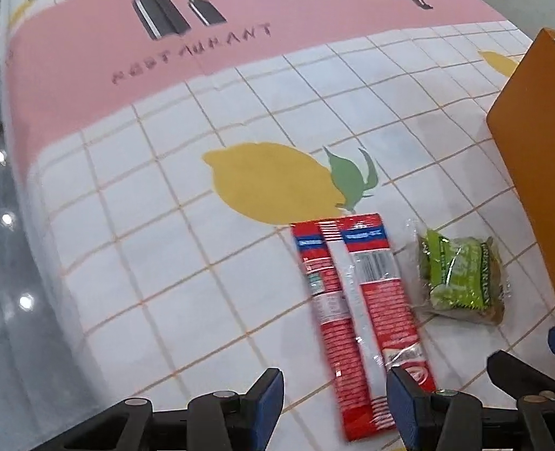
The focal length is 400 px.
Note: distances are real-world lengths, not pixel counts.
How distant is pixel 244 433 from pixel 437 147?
28.0 cm

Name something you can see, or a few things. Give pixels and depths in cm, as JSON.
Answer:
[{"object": "red packet", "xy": [357, 318], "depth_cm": 22.2}, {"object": "lemon-print tablecloth", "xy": [158, 222], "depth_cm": 26.2}]

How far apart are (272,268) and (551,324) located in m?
0.203

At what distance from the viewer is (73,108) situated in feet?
1.046

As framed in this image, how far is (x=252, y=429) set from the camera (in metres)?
0.096

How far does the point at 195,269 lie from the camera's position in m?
0.246

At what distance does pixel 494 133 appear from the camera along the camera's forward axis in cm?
31.7

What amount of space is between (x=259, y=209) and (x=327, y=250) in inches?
2.11

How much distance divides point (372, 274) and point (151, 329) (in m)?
0.138

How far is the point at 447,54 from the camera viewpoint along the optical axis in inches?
15.05

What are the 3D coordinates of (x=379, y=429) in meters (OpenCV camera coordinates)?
(0.054, 0.110, 0.195)

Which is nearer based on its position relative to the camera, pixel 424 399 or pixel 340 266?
pixel 424 399

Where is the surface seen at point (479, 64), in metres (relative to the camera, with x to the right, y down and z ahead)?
(0.213, -0.187, 0.382)

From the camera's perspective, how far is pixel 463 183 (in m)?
0.292

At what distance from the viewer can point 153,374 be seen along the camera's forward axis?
21.5cm

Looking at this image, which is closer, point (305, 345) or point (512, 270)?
point (305, 345)

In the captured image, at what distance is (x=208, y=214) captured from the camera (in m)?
0.265
